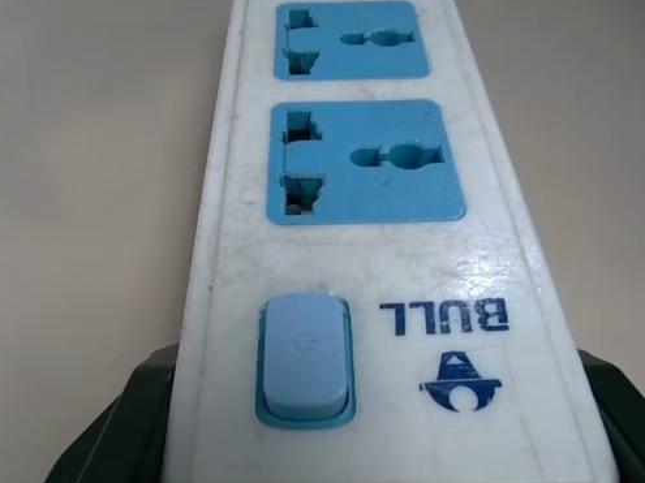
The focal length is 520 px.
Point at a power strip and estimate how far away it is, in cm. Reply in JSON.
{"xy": [382, 387], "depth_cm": 7.0}
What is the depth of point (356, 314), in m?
0.076
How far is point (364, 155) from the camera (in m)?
0.098
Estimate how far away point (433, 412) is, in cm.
6.7
